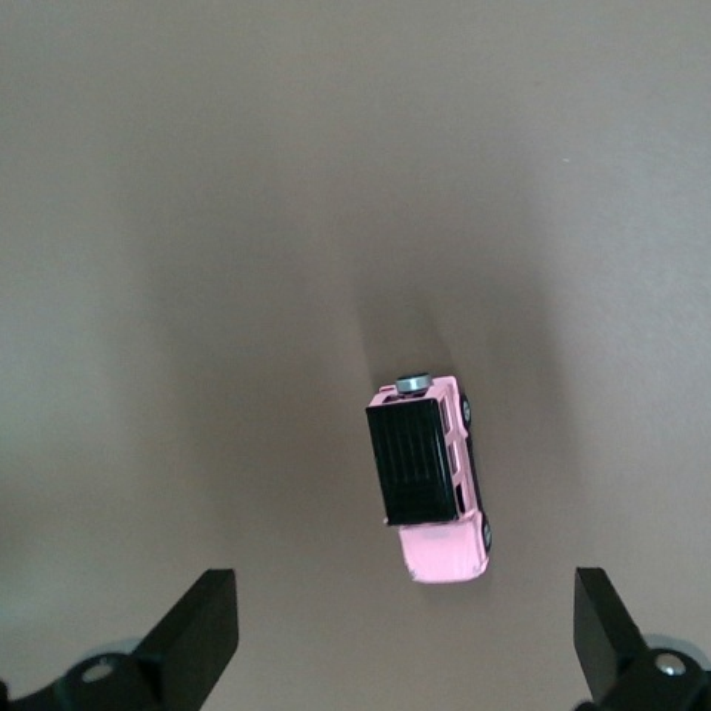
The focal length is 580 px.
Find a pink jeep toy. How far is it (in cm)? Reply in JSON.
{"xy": [419, 415], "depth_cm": 31.3}
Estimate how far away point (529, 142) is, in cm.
33.5
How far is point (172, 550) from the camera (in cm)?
42.7
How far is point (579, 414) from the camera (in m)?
0.349
